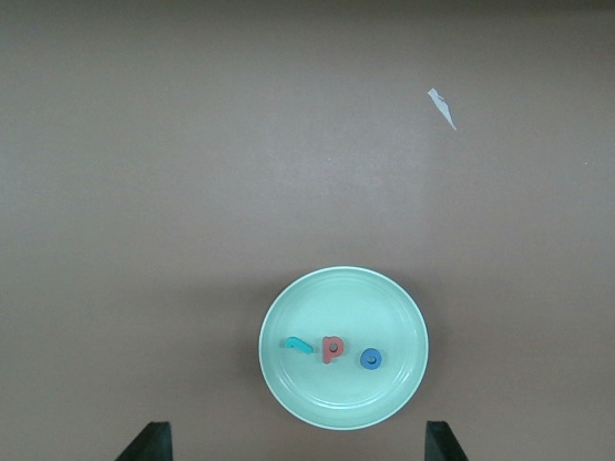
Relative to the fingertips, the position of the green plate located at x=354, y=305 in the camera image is higher.
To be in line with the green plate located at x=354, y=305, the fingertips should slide 4.2 centimeters to the right.
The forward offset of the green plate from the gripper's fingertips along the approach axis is 34.9 centimeters.
